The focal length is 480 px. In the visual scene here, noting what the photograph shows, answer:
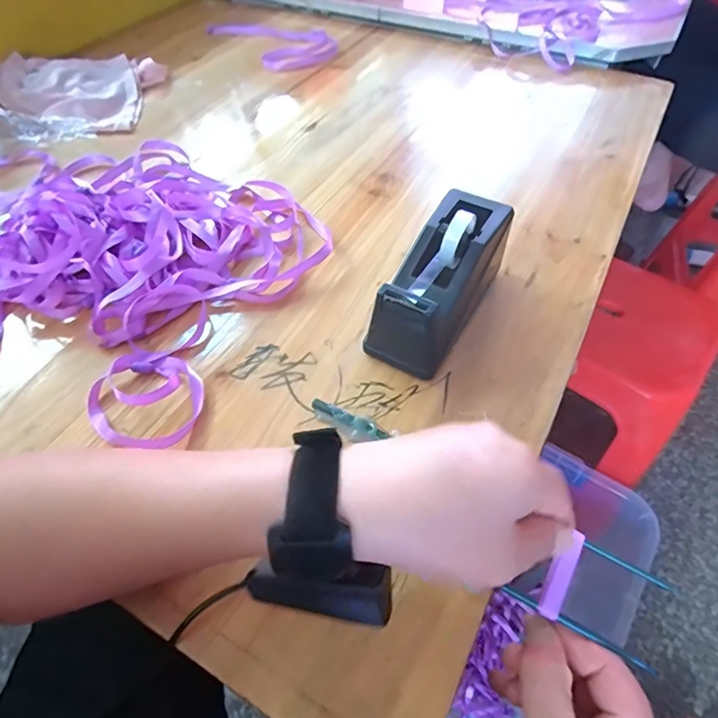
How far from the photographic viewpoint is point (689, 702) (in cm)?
81.3

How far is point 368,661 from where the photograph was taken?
25.2 centimetres

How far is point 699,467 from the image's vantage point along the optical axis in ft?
3.53

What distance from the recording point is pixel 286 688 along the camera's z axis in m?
0.25

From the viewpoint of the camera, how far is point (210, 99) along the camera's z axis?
2.113ft

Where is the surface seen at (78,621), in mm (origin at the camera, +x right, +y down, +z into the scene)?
(-274, 256, 466)

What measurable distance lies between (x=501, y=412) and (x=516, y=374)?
0.128ft

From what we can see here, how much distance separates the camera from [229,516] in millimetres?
229

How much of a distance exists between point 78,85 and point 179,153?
0.22 meters

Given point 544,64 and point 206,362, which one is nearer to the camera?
point 206,362

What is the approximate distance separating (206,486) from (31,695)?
38.4cm

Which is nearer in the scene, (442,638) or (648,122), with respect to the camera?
(442,638)

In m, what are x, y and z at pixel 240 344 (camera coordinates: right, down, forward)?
(-0.096, -0.011, 0.386)

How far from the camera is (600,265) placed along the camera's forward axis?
1.464 feet

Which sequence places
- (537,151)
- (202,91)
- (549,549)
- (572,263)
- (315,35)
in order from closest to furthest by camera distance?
(549,549), (572,263), (537,151), (202,91), (315,35)

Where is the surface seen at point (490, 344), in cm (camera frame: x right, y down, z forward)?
(10.6, -1.2, 38.6)

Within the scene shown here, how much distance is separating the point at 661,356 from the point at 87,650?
81.6cm

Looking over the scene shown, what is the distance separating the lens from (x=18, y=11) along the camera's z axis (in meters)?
0.74

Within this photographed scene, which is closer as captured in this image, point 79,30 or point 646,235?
point 79,30

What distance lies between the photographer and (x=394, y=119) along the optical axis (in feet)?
2.01

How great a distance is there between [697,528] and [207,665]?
3.593 ft

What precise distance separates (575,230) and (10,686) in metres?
0.69

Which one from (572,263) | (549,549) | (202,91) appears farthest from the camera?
(202,91)
